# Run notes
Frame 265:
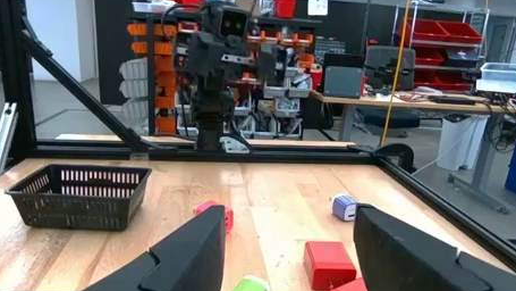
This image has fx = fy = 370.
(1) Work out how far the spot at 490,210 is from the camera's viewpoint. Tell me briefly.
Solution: Roughly 260.1 cm from the viewpoint.
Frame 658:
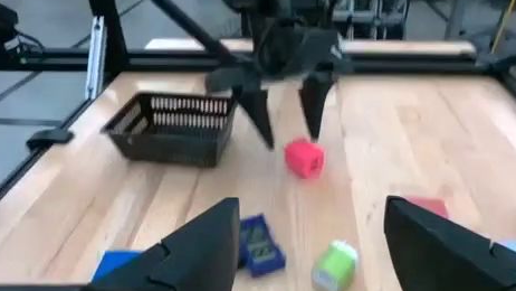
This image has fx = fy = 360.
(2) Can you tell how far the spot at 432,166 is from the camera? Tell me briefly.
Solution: Somewhere near 45.5 cm.
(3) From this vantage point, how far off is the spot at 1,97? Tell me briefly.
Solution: 245.5 cm, roughly.
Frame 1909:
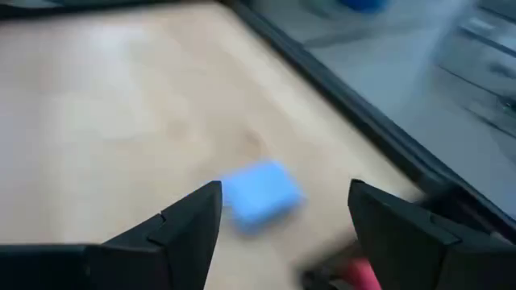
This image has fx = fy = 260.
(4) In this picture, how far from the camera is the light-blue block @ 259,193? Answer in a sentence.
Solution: Its depth is about 20.2 cm.
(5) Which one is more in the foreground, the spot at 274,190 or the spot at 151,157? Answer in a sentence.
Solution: It looks like the spot at 274,190 is nearer.
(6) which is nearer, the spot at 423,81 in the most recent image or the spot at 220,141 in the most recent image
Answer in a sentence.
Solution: That would be the spot at 220,141 in the most recent image.
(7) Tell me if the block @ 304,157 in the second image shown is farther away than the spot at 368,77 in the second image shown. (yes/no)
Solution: no
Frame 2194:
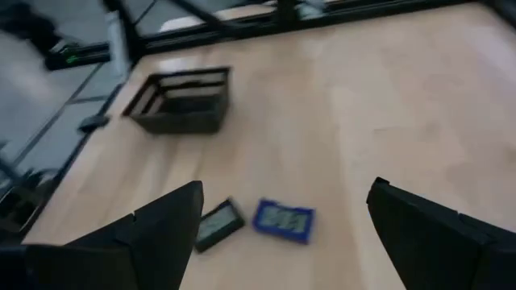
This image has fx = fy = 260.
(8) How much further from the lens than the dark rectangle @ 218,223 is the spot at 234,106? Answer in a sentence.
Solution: My estimate is 14.4 cm.
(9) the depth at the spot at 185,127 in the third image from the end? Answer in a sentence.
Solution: The spot at 185,127 in the third image from the end sits about 54.3 cm away.
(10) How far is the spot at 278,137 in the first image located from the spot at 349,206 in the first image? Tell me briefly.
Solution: Around 185.4 cm.
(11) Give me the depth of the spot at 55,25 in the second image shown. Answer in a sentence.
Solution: I'd estimate 301.0 cm.
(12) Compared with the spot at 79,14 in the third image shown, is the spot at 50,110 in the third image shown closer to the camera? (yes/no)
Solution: yes
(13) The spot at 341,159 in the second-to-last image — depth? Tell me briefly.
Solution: 26.6 cm.
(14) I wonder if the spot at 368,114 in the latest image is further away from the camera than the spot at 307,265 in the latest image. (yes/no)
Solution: yes
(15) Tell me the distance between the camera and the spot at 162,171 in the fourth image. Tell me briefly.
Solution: 37.0 cm or so.
